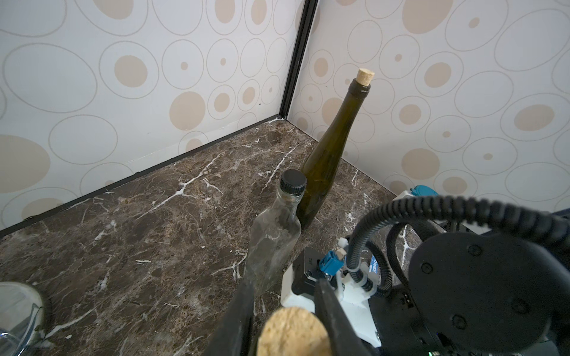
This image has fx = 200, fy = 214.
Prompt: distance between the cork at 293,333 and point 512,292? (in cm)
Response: 12.2

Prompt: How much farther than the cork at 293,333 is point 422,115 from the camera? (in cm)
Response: 52.9

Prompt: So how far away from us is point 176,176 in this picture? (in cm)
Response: 51.0

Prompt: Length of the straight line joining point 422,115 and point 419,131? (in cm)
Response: 4.6

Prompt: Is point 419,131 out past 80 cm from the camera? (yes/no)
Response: no

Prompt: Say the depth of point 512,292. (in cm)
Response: 10.3

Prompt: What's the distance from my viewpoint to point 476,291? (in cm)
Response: 11.0

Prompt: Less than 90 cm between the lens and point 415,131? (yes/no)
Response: yes

